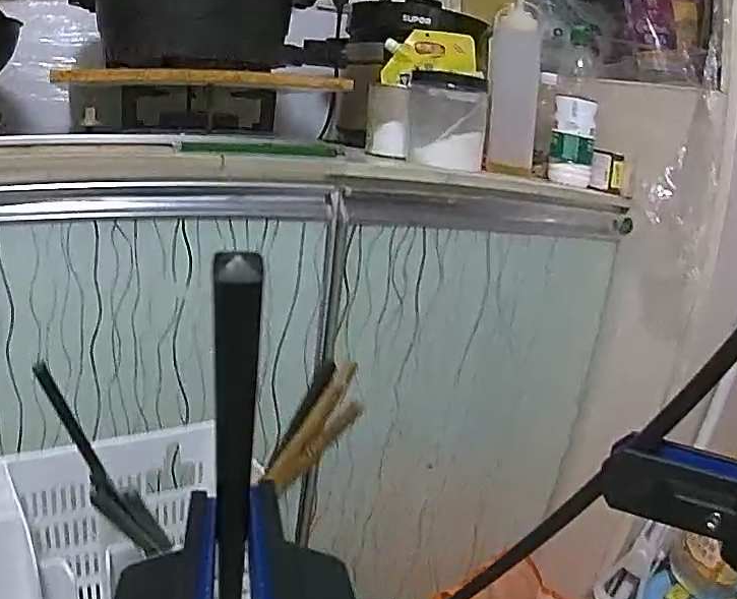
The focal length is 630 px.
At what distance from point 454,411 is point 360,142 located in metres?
0.456

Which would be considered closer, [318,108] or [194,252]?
[194,252]

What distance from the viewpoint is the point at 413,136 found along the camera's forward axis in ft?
2.543

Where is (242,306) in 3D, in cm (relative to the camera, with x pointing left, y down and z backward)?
(1.6, 0.1, -7.9)

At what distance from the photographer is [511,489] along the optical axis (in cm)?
90.7

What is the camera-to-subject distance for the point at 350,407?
295 mm

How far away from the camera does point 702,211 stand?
70.2 centimetres

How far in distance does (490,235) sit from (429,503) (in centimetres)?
37.4

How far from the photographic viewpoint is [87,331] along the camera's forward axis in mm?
596

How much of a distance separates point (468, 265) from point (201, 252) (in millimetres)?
313

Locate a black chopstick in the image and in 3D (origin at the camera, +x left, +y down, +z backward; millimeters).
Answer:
(234, 399), at (19, 15, -89)

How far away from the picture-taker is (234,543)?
0.355ft

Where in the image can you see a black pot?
(196,12)

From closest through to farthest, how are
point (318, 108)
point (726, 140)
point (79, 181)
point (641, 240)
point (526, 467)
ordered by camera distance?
point (79, 181) → point (726, 140) → point (641, 240) → point (526, 467) → point (318, 108)

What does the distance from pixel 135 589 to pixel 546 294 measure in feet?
2.559

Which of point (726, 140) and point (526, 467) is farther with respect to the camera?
point (526, 467)

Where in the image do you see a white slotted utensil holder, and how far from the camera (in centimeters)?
(74,541), 33.3 centimeters

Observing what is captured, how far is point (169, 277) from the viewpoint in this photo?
0.615m

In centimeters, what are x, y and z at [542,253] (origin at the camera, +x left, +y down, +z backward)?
(-22.7, -6.1, -79.1)

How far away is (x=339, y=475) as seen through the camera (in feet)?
2.488
